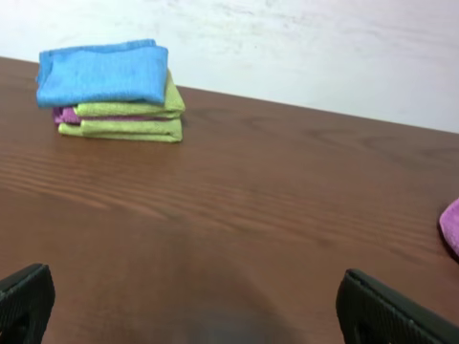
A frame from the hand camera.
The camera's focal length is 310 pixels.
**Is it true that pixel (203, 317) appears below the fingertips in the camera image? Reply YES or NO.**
YES

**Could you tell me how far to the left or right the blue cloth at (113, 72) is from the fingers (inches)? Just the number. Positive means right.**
-4.2

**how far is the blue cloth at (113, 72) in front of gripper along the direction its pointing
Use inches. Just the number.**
14.0

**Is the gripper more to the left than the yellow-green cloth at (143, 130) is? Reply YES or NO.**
NO

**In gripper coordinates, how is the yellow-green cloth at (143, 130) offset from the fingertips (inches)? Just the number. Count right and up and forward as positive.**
-2.7, -2.5, 13.3

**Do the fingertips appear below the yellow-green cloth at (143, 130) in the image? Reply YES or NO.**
YES

